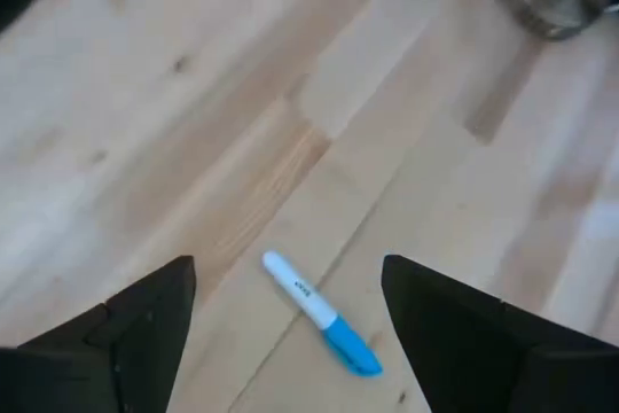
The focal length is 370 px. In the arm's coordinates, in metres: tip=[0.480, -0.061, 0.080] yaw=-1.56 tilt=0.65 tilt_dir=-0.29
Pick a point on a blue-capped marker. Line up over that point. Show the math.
Blue-capped marker: pixel (351, 349)
Going straight down, the gripper lands at: (238, 291)
Error right in the picture ≈ 0.060 m
Error up in the picture ≈ -0.030 m
Picture right, in the arm's axes = (cos(yaw), sin(yaw)) = (cos(-1.56), sin(-1.56)) = (0.011, -1.000)
Picture up, in the arm's axes = (-sin(yaw), cos(yaw)) = (1.000, 0.011)
Move = error right × picture right + error up × picture up = 0.060 × (0.011, -1.000) + (-0.030) × (1.000, 0.011) = (-0.029, -0.060) m
Target = tip + move = (0.480, -0.061) + (-0.029, -0.060) = (0.451, -0.121) m
Length of the move = √((-0.029)² + (-0.060)²) = 0.067 m
Already lined up (within 0.02 m)? 0.067 ≥ 0.02, so no
